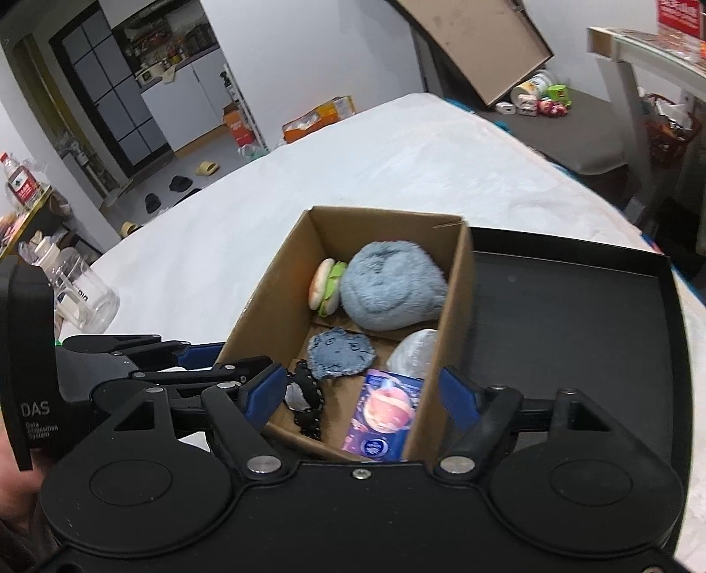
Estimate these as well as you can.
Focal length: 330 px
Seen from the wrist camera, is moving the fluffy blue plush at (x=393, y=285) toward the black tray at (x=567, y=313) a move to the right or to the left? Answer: right
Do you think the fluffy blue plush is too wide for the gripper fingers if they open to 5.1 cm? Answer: yes
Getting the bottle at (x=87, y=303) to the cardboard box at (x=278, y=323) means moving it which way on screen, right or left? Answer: right
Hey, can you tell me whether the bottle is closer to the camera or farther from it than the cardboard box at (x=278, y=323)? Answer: farther
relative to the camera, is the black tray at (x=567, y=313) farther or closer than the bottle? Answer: closer
